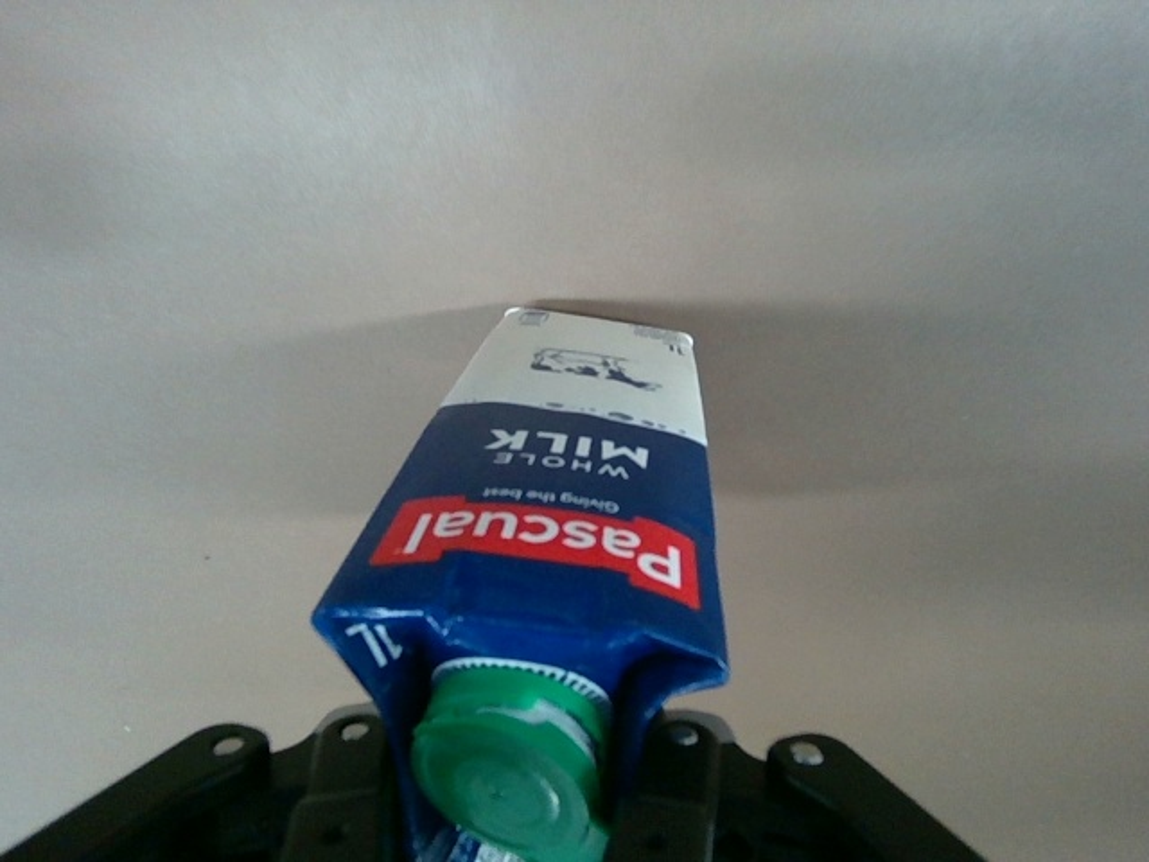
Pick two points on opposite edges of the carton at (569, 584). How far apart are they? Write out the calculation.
Actual size ≈ 6.7 cm
Opposite edges: (329, 584), (719, 584)
Size in pixels = 719 - 329 = 390 px
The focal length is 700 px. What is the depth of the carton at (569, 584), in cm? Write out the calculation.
Depth = focal length × actual size / size in pixels = 700 × 6.7 / 390 = 12.0 cm
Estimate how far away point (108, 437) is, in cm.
33.1
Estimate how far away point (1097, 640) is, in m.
0.343
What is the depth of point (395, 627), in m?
0.109
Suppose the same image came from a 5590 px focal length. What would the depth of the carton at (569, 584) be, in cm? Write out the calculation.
Depth = focal length × actual size / size in pixels = 5590 × 6.7 / 390 = 96.0 cm
